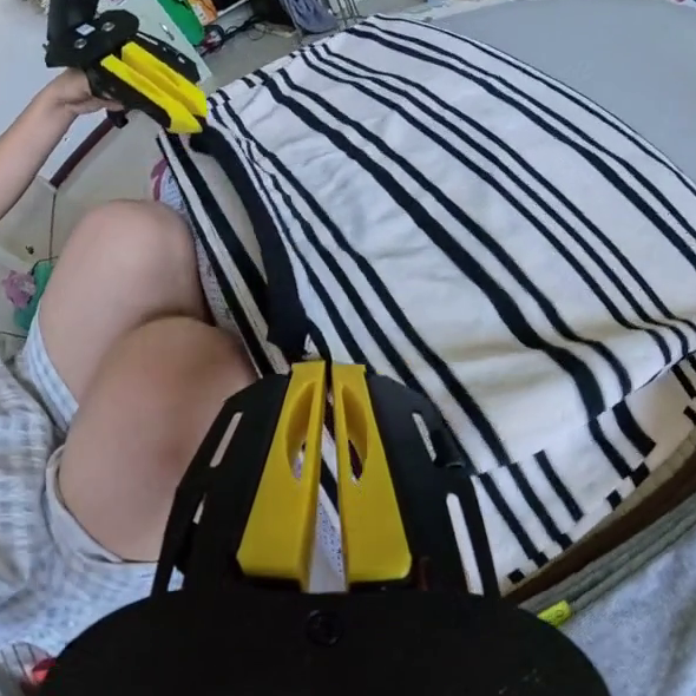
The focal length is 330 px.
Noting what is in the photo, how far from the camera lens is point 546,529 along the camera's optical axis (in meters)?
0.203

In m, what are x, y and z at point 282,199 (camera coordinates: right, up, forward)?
(-0.075, 0.175, 0.366)

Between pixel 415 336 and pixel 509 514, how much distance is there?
158 mm

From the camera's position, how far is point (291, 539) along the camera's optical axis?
0.199ft

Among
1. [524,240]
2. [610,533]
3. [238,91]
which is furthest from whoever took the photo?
[238,91]

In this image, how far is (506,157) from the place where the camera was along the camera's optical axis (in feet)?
1.000

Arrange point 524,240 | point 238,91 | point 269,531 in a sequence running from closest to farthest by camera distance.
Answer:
point 269,531
point 524,240
point 238,91

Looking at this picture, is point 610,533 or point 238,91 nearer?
point 610,533

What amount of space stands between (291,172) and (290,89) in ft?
0.722

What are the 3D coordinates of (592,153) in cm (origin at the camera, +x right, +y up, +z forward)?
(27.8, 22.4, 28.3)

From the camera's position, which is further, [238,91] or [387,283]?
[238,91]

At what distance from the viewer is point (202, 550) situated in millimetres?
56

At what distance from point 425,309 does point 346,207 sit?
0.151 meters

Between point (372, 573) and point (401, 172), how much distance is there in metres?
0.368

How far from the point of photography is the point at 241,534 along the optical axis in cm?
6.1

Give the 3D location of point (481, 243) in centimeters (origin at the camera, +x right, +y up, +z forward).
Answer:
(11.9, 9.4, 27.7)

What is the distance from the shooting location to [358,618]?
43mm

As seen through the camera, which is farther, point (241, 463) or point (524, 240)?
point (524, 240)

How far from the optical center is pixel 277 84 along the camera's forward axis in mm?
466

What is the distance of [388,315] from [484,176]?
7.21 inches

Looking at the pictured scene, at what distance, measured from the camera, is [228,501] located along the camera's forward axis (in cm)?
6.8

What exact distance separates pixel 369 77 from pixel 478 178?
277 mm

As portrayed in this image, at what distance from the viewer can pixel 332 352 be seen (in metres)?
0.290
